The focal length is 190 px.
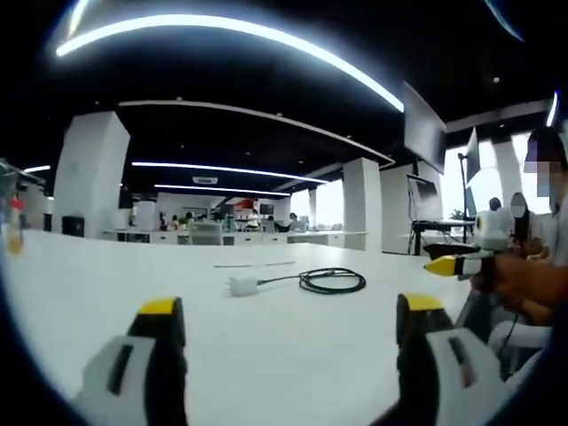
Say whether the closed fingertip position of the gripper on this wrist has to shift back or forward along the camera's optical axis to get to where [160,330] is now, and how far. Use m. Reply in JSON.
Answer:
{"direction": "back", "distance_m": 0.065}

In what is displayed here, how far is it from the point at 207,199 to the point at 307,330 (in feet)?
20.742

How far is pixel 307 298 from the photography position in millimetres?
328

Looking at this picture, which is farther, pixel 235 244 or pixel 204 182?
pixel 204 182

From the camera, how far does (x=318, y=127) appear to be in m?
3.347

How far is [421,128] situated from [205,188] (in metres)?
5.935

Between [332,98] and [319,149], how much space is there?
1.852 m

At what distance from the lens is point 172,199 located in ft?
17.782

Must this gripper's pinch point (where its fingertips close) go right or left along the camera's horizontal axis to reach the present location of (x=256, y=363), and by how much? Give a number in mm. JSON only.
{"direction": "left", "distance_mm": 29}

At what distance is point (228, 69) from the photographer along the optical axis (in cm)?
181.8

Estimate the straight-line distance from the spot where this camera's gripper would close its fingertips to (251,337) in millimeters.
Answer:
130

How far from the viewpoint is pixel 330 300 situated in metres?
0.314

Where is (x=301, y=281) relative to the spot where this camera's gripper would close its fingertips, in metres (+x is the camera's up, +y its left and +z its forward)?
(-0.116, -0.035, 0.296)

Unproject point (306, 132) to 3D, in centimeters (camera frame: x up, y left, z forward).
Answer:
(163.7, -39.8, 361.3)

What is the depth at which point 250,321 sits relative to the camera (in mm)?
231

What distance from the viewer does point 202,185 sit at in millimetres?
5550

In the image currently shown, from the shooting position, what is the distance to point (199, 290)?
0.334m

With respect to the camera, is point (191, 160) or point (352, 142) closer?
point (352, 142)

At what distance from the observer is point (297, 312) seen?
26.5 cm

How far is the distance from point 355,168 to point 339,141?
101.0cm

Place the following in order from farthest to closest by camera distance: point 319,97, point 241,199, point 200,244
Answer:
point 241,199 → point 319,97 → point 200,244

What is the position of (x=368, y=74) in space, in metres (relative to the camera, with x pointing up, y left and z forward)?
(1.640, -0.969, 1.614)

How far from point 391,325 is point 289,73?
8.903 ft

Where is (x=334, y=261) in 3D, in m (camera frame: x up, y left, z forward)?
(-0.192, -0.181, 0.689)

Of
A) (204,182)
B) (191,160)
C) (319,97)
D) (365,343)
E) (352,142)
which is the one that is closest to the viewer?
(365,343)

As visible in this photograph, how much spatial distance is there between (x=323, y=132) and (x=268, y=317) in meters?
3.718
